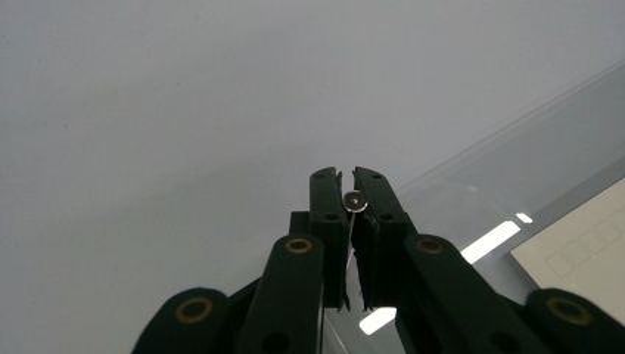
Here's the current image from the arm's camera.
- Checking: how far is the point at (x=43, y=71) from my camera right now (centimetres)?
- 16.2cm.
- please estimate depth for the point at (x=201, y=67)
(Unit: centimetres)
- 17.1cm.
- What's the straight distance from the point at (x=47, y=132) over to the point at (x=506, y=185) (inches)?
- 8.9in.
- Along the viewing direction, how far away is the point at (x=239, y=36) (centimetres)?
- 18.2cm.
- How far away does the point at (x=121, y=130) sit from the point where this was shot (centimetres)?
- 15.3cm.
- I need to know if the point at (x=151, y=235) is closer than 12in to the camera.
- Yes.
